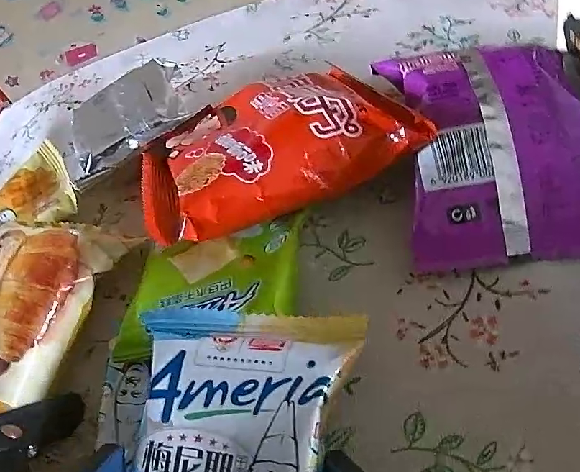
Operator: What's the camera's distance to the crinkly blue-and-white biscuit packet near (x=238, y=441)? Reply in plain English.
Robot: That's 122 millimeters.
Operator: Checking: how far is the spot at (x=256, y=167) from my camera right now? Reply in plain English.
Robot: About 181 millimeters from the camera.
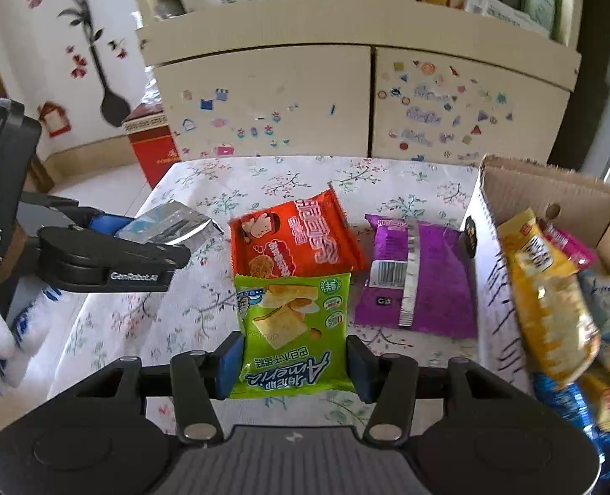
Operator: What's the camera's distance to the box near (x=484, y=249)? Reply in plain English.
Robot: That's 209 millimeters.
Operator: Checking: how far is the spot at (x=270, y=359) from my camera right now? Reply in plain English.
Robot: About 132 millimeters from the camera.
